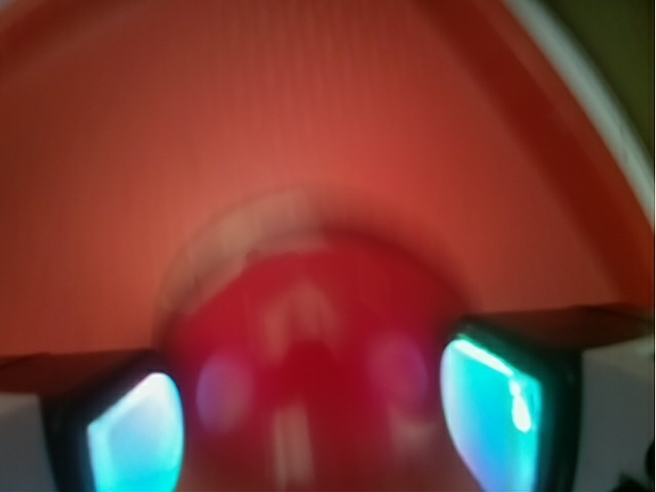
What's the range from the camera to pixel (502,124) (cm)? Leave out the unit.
12
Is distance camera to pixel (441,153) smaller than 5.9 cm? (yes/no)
No
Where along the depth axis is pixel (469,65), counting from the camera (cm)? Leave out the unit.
12
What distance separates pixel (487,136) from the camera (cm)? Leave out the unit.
12
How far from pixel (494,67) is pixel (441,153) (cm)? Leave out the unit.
4
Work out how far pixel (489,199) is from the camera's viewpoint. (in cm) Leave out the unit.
12
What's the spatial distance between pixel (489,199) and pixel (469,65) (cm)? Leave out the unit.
5
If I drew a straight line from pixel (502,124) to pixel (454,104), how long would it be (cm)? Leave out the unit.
2
